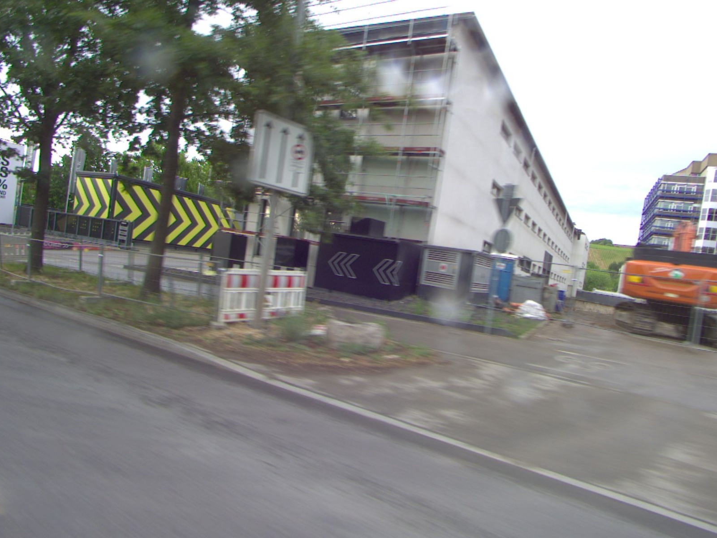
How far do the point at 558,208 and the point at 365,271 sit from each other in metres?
41.8

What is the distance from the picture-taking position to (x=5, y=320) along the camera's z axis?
26.3 feet

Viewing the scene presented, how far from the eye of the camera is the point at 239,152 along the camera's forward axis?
861 centimetres

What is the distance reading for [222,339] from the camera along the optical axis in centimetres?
747

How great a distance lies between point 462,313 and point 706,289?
720cm

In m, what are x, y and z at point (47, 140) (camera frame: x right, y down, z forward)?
(-9.54, -3.80, 14.15)

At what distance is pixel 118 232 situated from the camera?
34258mm

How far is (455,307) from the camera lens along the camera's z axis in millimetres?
16151

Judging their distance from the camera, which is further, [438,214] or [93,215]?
[93,215]

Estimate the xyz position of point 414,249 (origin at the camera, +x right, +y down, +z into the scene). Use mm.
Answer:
(2185, -696, 17034)

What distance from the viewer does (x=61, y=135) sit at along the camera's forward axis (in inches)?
645

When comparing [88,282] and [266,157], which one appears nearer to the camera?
[266,157]

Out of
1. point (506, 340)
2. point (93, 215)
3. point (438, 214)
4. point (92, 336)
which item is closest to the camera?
point (92, 336)

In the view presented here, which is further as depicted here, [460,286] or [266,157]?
[460,286]

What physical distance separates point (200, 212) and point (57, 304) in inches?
1661

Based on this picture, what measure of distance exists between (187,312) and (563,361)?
788 cm

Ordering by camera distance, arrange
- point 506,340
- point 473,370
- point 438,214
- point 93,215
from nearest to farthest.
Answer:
point 473,370
point 506,340
point 438,214
point 93,215

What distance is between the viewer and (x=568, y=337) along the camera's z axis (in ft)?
39.5

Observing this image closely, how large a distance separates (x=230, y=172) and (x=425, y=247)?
783cm

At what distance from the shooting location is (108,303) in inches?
377

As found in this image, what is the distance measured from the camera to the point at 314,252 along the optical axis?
68.9 feet

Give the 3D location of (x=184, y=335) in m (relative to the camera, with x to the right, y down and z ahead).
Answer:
(-2.87, 1.07, 7.46)

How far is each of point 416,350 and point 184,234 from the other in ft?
148
